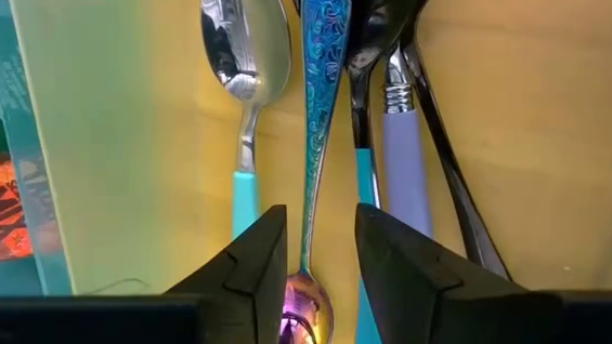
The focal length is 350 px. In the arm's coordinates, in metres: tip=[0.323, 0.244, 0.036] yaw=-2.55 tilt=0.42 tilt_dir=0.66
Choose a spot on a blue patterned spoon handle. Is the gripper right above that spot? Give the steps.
Blue patterned spoon handle: pixel (322, 90)
Going straight down, the gripper lands at: (354, 187)
Offset right in the picture ≈ -0.012 m
Offset up in the picture ≈ 0.036 m
Picture right, in the arm's axes = (cos(yaw), sin(yaw)) = (cos(-2.55), sin(-2.55)) = (-0.830, -0.558)
Picture up, in the arm's axes = (-sin(yaw), cos(yaw)) = (0.558, -0.830)
Move = offset right · picture right + offset up · picture up = -0.012 · (-0.830, -0.558) + 0.036 · (0.558, -0.830) = (0.030, -0.023) m
Target = tip + move = (0.323, 0.244) + (0.030, -0.023) = (0.353, 0.221) m
Distance to move = √(0.030² + (-0.023)²) = 0.038 m
Lined up (within 0.02 m)? 0.038 ≥ 0.02, so no
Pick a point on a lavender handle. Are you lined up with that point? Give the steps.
Lavender handle: pixel (405, 166)
Going straight down, the gripper lands at: (354, 187)
Offset right in the picture ≈ 0.017 m
Offset up in the picture ≈ 0.009 m
Picture right, in the arm's axes = (cos(yaw), sin(yaw)) = (cos(-2.55), sin(-2.55)) = (-0.830, -0.558)
Picture up, in the arm's axes = (-sin(yaw), cos(yaw)) = (0.558, -0.830)
Move = offset right · picture right + offset up · picture up = 0.017 · (-0.830, -0.558) + 0.009 · (0.558, -0.830) = (-0.009, -0.017) m
Target = tip + move = (0.323, 0.244) + (-0.009, -0.017) = (0.314, 0.227) m
Distance to move = √((-0.009)² + (-0.017)²) = 0.019 m
Lined up (within 0.02 m)? 0.019 < 0.02, so yes
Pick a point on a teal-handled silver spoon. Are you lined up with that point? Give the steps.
Teal-handled silver spoon: pixel (239, 68)
Going straight down, the gripper lands at: (354, 187)
Offset right in the picture ≈ -0.044 m
Offset up in the picture ≈ 0.042 m
Picture right, in the arm's axes = (cos(yaw), sin(yaw)) = (cos(-2.55), sin(-2.55)) = (-0.830, -0.558)
Picture up, in the arm's axes = (-sin(yaw), cos(yaw)) = (0.558, -0.830)
Move = offset right · picture right + offset up · picture up = -0.044 · (-0.830, -0.558) + 0.042 · (0.558, -0.830) = (0.060, -0.010) m
Target = tip + move = (0.323, 0.244) + (0.060, -0.010) = (0.383, 0.234) m
Distance to move = √(0.060² + (-0.010)²) = 0.061 m
Lined up (within 0.02 m)? 0.061 ≥ 0.02, so no
